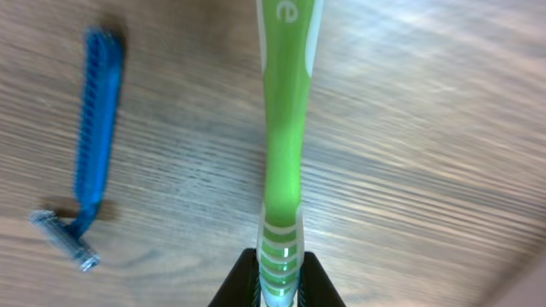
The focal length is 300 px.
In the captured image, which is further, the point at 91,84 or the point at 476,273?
the point at 476,273

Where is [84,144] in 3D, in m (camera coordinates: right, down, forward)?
(-0.085, -0.004, 0.134)

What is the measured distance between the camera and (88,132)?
13.1 centimetres

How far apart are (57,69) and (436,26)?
15.4 centimetres

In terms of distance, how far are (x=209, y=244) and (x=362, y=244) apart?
8.7 cm

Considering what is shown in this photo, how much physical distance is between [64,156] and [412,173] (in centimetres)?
17.0

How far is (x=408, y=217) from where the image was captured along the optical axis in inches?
6.20

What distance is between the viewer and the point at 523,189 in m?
0.15

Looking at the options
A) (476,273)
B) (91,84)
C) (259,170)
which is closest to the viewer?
(91,84)

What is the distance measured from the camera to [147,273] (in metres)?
0.18

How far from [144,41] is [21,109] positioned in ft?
0.22

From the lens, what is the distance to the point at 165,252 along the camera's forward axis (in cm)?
17.3

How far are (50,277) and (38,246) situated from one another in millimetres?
27

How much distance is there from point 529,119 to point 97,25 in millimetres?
187

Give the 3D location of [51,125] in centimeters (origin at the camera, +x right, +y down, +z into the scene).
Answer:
(-10.2, -1.3, 13.6)

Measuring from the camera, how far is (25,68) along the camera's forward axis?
12.5 centimetres

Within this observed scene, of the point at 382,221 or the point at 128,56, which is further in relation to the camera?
the point at 382,221

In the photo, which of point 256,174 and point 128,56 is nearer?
point 128,56

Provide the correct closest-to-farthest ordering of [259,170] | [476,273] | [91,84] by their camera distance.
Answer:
[91,84] < [259,170] < [476,273]

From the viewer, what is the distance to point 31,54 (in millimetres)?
122

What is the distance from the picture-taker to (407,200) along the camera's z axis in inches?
6.01

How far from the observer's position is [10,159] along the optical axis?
14.5 centimetres

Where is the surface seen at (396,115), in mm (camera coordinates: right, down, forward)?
(55, -17, 131)
